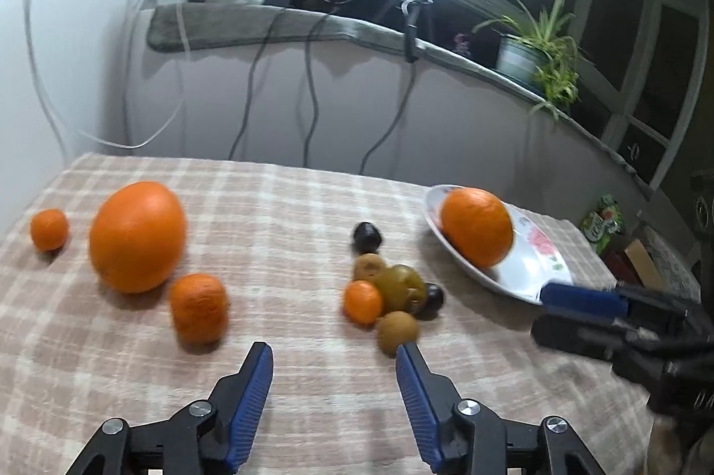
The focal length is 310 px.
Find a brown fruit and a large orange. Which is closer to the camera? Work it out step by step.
Brown fruit: pixel (397, 329), depth ~ 17.8 cm
Large orange: pixel (138, 232), depth ~ 14.6 cm
Compare the depths: 14.6 < 17.8
Answer: large orange
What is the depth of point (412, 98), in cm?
46.7
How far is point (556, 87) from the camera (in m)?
0.362
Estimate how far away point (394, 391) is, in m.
0.165
